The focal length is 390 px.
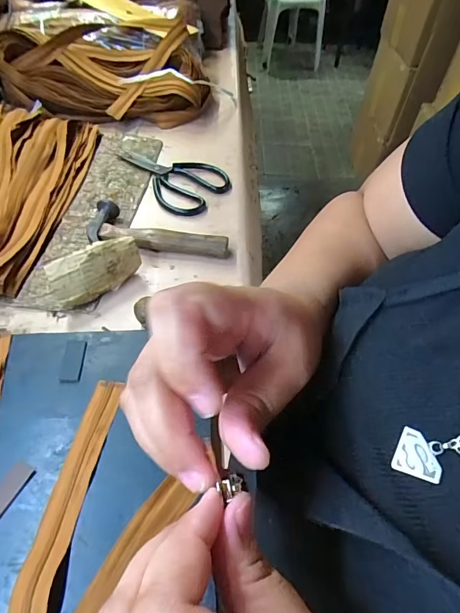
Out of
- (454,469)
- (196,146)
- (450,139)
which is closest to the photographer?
(454,469)

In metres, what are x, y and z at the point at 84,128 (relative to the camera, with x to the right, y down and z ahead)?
(-0.256, -0.311, 0.680)

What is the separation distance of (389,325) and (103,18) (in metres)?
0.836

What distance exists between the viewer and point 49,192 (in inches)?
23.03

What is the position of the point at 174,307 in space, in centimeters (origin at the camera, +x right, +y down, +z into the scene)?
(-2.1, 0.1, 14.4)

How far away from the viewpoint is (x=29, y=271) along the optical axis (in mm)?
513

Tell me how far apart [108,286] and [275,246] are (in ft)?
4.020

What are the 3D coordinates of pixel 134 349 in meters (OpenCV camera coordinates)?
(-0.107, 0.048, 0.437)

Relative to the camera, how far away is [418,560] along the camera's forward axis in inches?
5.55

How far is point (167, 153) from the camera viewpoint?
0.688 meters

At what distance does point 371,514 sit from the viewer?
0.162 meters

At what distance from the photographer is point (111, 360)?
42.9 centimetres

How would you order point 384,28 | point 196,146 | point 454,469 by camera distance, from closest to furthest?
point 454,469 < point 196,146 < point 384,28

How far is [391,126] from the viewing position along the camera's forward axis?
175.7cm

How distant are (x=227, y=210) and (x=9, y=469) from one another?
1.449ft

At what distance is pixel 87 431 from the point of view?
1.253 ft

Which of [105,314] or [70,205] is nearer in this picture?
[105,314]

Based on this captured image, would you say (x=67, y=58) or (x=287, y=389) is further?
(x=67, y=58)

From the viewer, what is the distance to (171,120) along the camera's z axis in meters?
0.751

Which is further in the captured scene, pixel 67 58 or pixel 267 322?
pixel 67 58

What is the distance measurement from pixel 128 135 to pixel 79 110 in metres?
0.104

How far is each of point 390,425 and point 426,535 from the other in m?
0.046

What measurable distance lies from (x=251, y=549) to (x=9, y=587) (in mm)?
289
